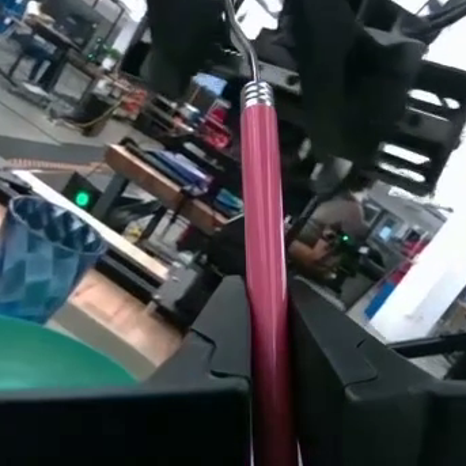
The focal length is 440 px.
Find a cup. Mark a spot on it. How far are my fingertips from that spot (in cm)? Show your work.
Where the fingertips would meet: pixel (277, 303), depth ≈ 11.0 cm
Cup: pixel (48, 247), depth ≈ 35.1 cm
Ahead = object depth − fingertip depth = 35.1 − 11.0 = 24.1 cm
Right of the fingertips ≈ -16.1 cm
Down from the fingertips ≈ -0.2 cm
Total distance = √(ahead² + right² + down²) = √(24.1² + (-16.1)² + (-0.2)²) = 29.0 cm
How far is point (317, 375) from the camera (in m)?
0.07
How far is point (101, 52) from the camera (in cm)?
526.5
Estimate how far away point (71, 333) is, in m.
0.45
